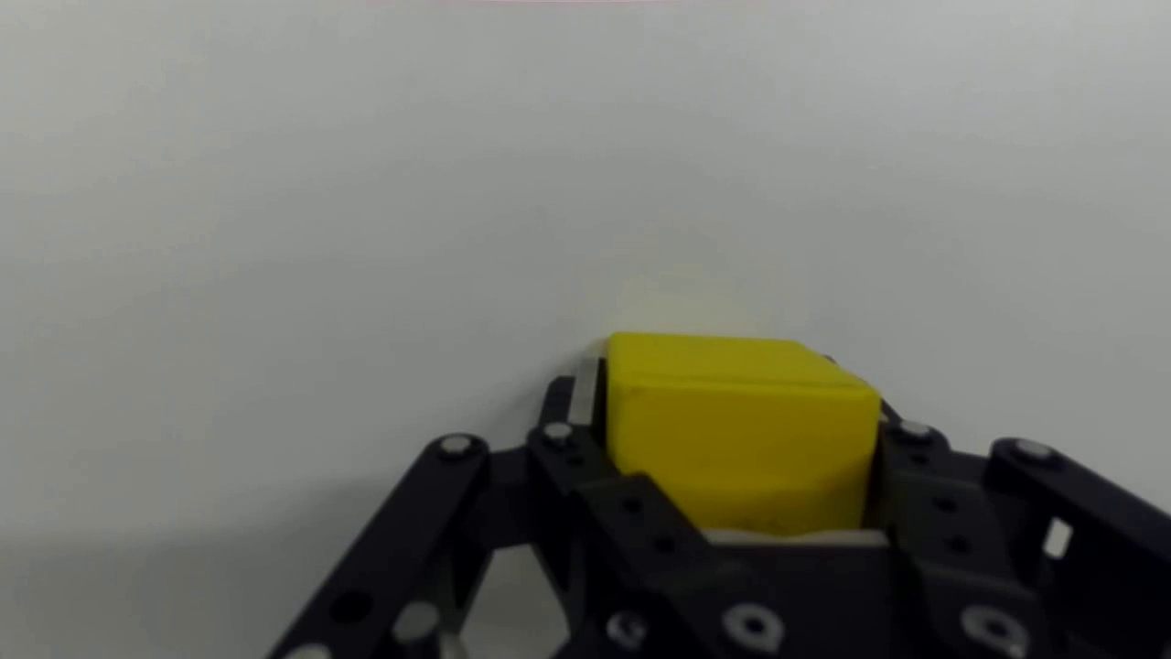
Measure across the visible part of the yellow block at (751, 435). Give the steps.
Actual span ≈ 5.3 cm
Edges: (606, 426), (876, 444)
Span in pixels = √((876 - 606)² + (444 - 426)²) = 271 px
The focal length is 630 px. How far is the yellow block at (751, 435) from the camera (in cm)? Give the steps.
Depth = focal length · actual span / span in pixels = 630 · 5.3 / 271 = 12.3 cm
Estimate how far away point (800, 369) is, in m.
0.138
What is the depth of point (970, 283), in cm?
17.3
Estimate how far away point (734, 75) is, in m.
0.162
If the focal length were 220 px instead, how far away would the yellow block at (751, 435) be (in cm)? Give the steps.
Depth = focal length · actual span / span in pixels = 220 · 5.3 / 271 = 4.3 cm
